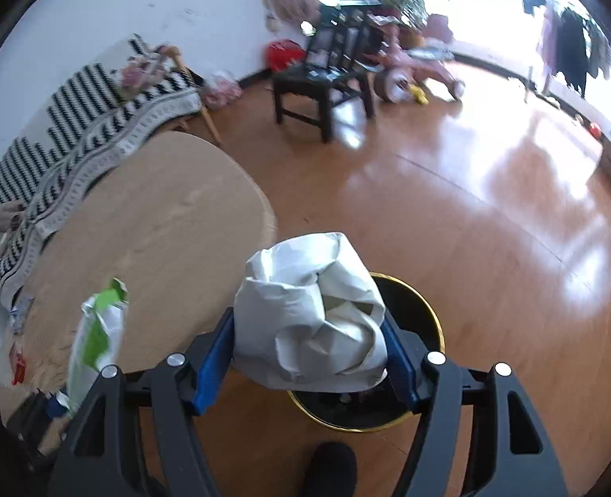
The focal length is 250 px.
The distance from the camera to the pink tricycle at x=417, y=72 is 113.8cm.
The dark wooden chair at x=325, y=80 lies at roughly 84.9cm from the camera.
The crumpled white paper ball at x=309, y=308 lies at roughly 7.7cm from the camera.
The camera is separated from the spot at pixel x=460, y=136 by 92.9cm.
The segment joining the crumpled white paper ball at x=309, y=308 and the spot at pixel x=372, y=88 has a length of 161.1cm.
